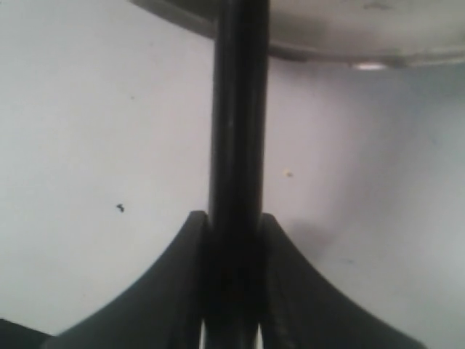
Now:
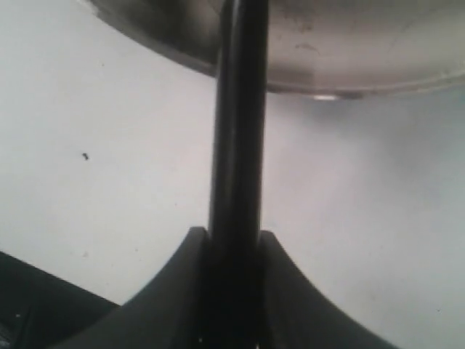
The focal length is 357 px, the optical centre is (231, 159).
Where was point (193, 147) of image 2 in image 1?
hidden
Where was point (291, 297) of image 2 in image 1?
on the gripper
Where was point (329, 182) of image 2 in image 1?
[417, 220]
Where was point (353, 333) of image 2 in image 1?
on the gripper
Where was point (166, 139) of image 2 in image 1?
hidden
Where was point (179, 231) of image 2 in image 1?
hidden
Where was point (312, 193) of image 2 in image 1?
[396, 236]
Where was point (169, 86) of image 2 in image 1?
hidden
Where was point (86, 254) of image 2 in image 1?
hidden
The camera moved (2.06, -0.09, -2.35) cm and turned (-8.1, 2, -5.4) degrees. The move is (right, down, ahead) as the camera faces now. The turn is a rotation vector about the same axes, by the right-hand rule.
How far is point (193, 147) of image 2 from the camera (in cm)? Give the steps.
Same point in image 1: hidden, so can't triangulate
Depth ~ 17.0 cm
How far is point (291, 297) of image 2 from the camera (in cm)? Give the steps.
Same point in image 1: it moves with the camera, so can't triangulate
Depth ~ 7.1 cm
